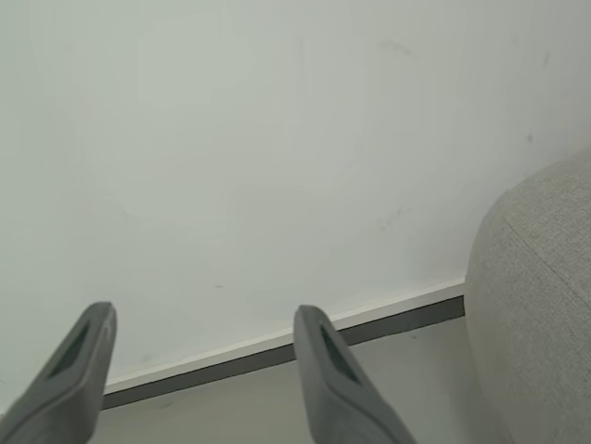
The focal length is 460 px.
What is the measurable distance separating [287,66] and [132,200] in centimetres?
28.5

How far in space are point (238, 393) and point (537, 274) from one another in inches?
22.49

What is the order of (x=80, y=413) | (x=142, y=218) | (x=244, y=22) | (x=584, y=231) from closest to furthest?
(x=80, y=413) < (x=584, y=231) < (x=244, y=22) < (x=142, y=218)

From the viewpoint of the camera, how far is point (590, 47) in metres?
0.62

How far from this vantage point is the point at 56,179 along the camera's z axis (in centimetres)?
64.0

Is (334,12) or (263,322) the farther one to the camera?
(263,322)

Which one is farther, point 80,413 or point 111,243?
point 111,243

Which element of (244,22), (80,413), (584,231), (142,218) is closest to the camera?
(80,413)

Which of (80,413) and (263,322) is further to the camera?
(263,322)

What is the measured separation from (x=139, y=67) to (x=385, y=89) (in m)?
0.31

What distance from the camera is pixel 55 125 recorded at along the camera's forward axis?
1.997 ft

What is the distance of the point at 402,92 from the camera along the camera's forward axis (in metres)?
0.63

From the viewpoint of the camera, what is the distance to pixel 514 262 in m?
0.39

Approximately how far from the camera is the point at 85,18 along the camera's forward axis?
558 millimetres

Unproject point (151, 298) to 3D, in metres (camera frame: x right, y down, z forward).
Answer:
(-0.245, 0.128, 0.740)

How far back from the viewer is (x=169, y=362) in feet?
2.65

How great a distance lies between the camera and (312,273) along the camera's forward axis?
734 millimetres

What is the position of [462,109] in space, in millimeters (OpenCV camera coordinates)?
(204, -138, 640)

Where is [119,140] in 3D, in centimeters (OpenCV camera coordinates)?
(-24.7, -11.6, 62.4)

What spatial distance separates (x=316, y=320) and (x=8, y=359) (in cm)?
91.9

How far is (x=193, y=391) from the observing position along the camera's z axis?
32.40 inches

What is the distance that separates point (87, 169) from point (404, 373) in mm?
572

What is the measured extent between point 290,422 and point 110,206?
0.44 meters
